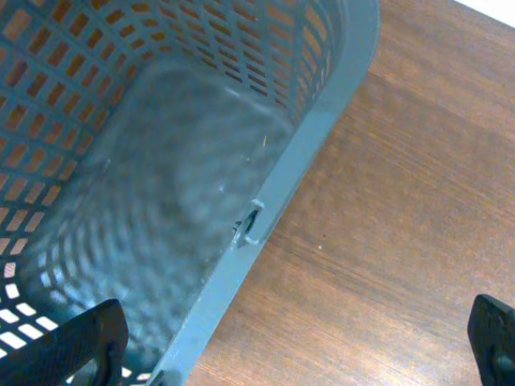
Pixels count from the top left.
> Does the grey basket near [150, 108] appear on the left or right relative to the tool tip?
left
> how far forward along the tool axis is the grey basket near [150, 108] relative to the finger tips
38.4 centimetres
